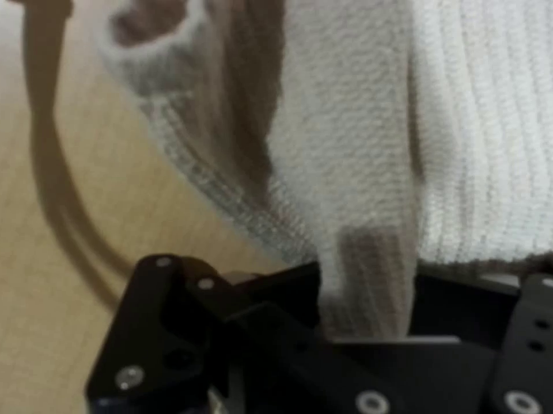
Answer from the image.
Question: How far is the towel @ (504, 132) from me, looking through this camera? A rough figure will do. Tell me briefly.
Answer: Looks like 0.13 m.

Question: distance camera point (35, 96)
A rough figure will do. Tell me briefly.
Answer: 0.13 m from the camera.

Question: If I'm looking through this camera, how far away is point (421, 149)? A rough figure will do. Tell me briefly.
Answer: It's roughly 0.14 m from the lens.

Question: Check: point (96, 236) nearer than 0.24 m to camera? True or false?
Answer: True

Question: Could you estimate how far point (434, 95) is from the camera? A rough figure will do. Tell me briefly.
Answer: It's about 0.13 m away.

